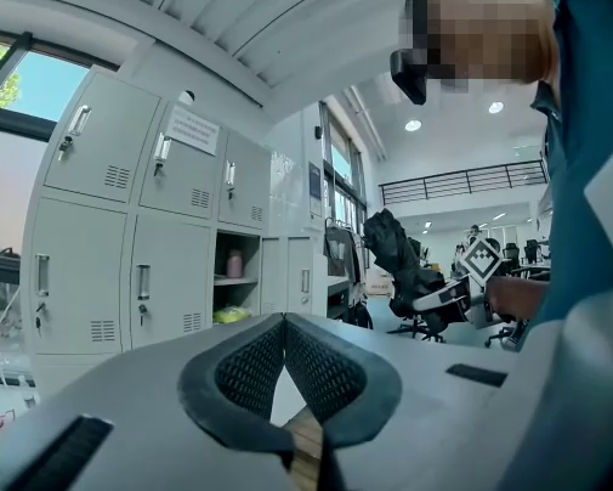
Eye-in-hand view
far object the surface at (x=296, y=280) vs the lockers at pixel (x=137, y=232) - the surface at (x=296, y=280)
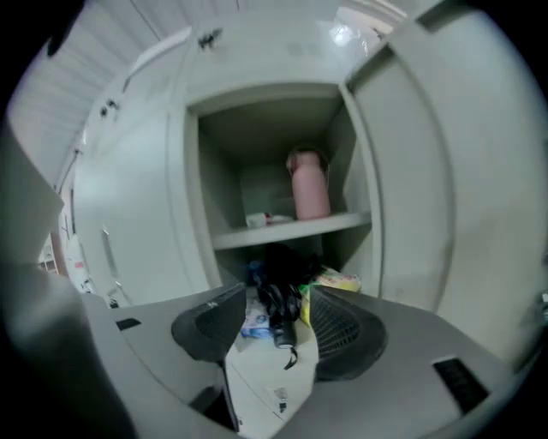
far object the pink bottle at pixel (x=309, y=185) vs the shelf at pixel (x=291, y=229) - the pink bottle
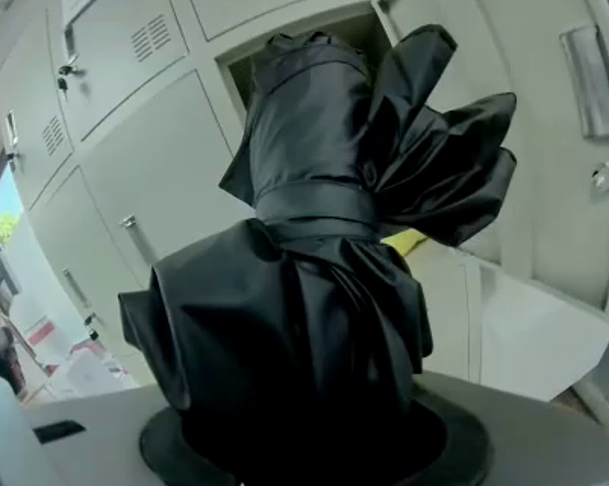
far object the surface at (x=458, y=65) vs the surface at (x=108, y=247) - the surface at (x=108, y=247)
